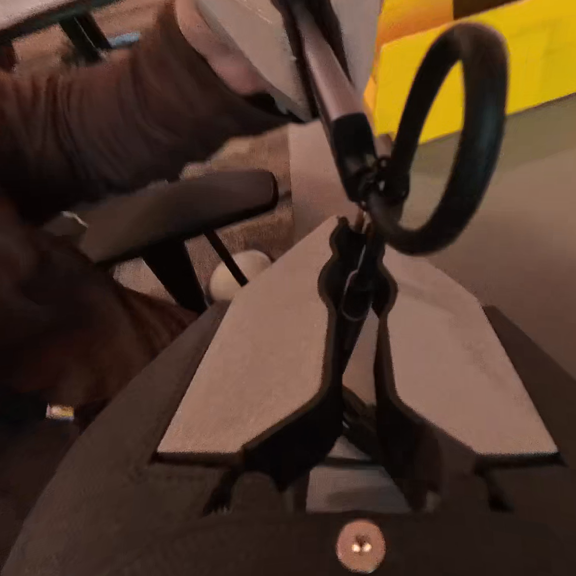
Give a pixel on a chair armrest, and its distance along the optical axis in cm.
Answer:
(168, 215), 49.7 cm

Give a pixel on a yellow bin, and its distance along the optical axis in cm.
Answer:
[558,31], 26.8 cm

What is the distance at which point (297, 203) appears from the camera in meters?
0.357

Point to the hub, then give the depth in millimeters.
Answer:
(320, 62), 102 millimeters

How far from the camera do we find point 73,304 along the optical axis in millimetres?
327

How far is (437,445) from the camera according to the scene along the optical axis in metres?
0.065

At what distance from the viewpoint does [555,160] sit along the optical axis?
0.292 m

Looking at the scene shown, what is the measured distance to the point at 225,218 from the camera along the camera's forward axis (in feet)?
1.543

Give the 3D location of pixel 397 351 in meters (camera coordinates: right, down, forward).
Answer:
(0.023, 0.013, 0.081)

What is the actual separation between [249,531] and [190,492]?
0.013 metres

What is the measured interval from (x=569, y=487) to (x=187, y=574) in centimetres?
5.2

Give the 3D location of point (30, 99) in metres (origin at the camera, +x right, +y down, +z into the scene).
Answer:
(-0.204, -0.156, 0.368)

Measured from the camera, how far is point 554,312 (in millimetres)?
230

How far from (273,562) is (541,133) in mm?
379

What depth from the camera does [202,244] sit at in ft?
4.979

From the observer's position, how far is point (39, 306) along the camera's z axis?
12.06 inches
